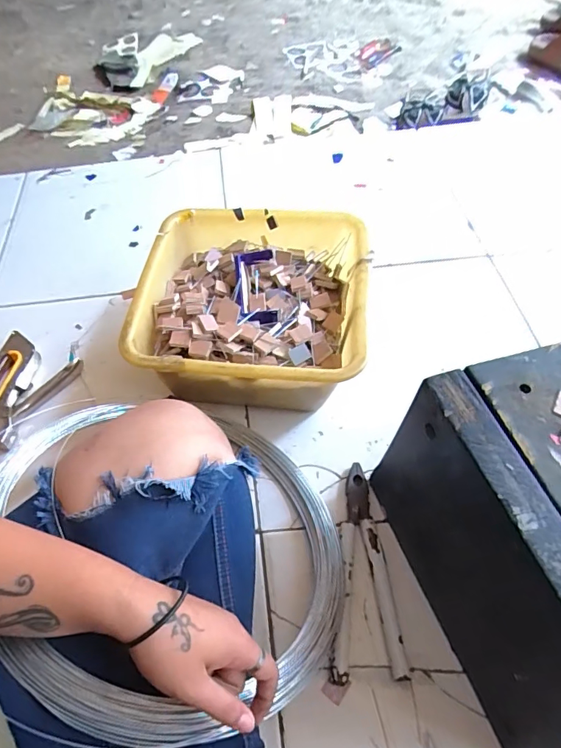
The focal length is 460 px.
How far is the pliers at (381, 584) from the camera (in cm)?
47.7
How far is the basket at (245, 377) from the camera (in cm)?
59.1
